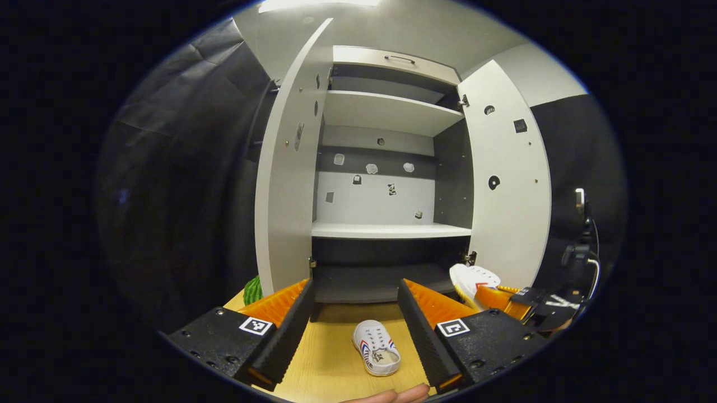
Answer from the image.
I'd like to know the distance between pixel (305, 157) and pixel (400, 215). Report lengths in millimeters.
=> 519 millimeters
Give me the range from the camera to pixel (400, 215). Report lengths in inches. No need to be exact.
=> 28 inches
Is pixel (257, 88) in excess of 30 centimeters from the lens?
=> Yes
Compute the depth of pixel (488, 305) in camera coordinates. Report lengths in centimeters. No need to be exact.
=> 13 centimeters
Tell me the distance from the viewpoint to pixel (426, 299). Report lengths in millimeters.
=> 107 millimeters
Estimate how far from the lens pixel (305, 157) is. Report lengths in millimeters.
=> 289 millimeters
